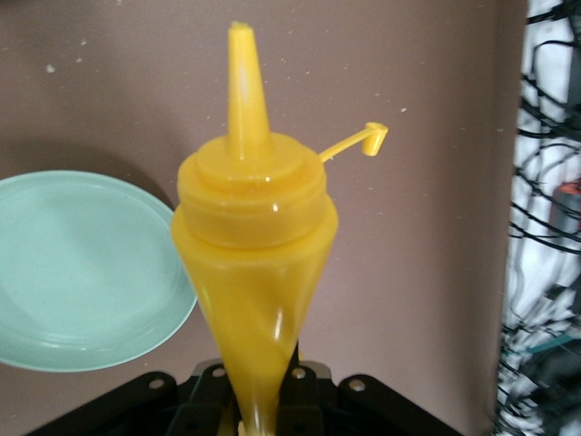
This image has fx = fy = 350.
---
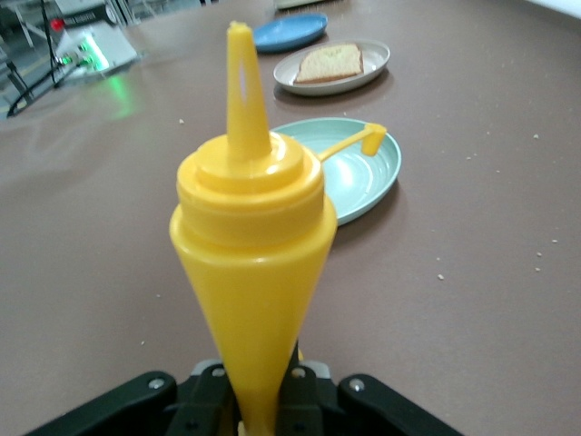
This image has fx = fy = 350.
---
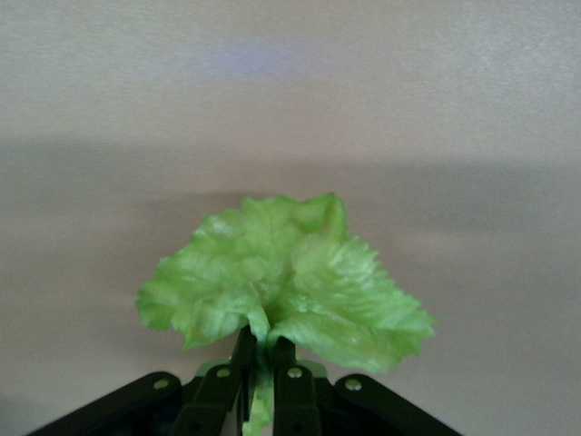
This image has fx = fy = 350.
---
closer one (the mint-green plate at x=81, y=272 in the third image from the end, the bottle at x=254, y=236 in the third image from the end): the bottle
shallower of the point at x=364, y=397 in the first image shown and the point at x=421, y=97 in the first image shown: the point at x=364, y=397 in the first image shown
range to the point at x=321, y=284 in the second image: 29.0cm
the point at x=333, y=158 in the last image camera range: 14.9cm
